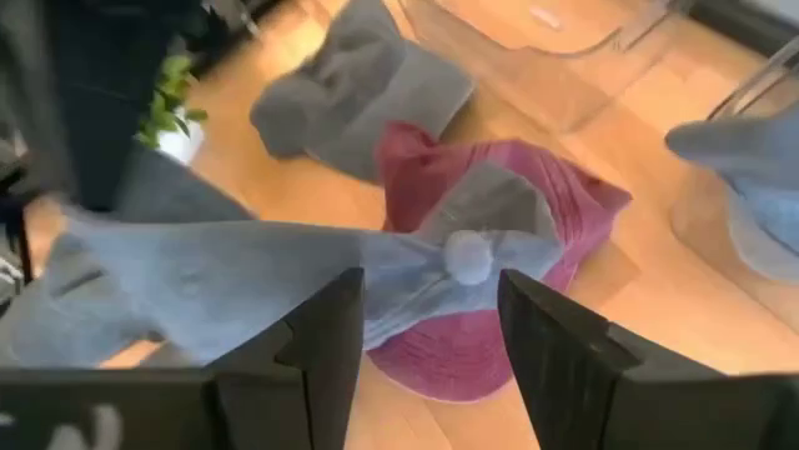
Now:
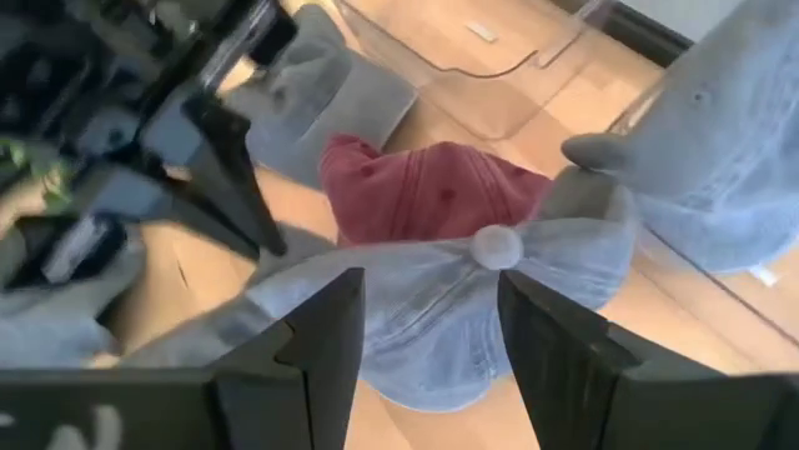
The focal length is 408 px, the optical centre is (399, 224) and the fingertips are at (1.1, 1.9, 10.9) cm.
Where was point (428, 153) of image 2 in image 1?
[487, 144]
